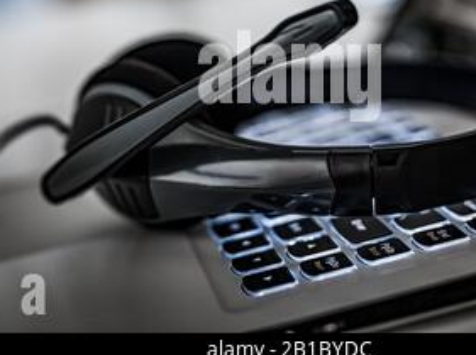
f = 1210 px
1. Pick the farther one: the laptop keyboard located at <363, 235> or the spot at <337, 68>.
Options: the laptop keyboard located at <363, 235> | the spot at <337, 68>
the spot at <337, 68>
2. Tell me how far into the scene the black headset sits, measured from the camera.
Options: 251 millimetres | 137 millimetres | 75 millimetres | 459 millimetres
459 millimetres
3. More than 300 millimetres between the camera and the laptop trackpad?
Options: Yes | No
Yes
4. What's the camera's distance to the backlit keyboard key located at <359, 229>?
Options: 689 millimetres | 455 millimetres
455 millimetres
